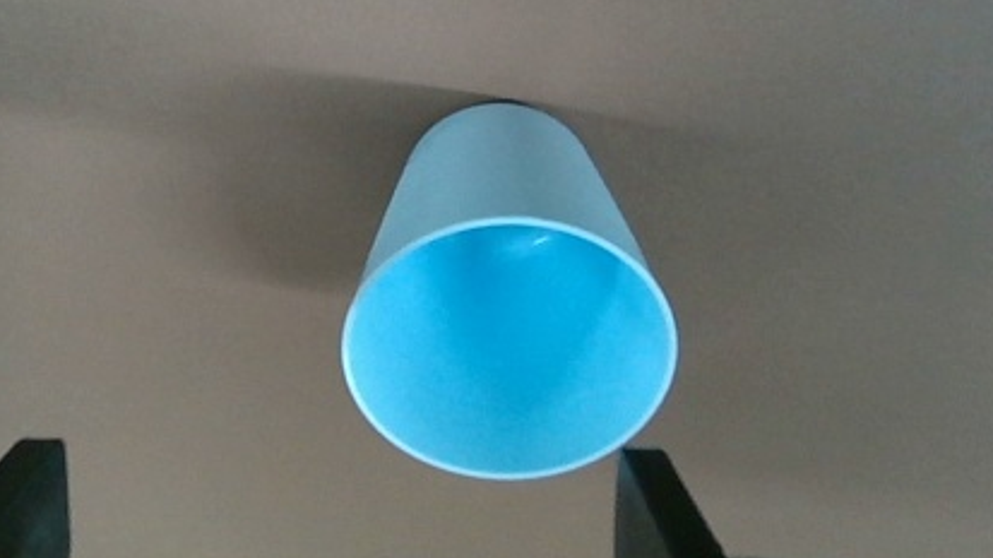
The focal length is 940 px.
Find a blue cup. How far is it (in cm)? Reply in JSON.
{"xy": [508, 345], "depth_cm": 26.7}
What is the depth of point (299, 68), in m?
0.275
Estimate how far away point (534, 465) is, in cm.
23.1
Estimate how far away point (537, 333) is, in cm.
26.8
